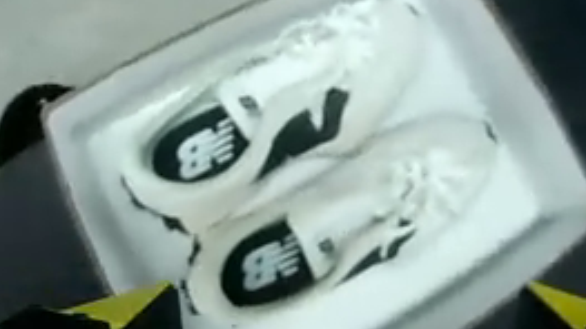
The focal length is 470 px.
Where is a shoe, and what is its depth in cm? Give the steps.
Pixel: (393, 196)
Opposite edges: (319, 177), (368, 267)
Span in pixels = √((368 - 319)² + (267 - 177)²) = 102 px
True span ≈ 7.6 cm
Depth = focal length × true span / span in pixels = 470 × 7.6 / 102 = 35.0 cm
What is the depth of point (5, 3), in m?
1.156
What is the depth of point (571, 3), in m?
0.547
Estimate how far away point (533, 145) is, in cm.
42.8
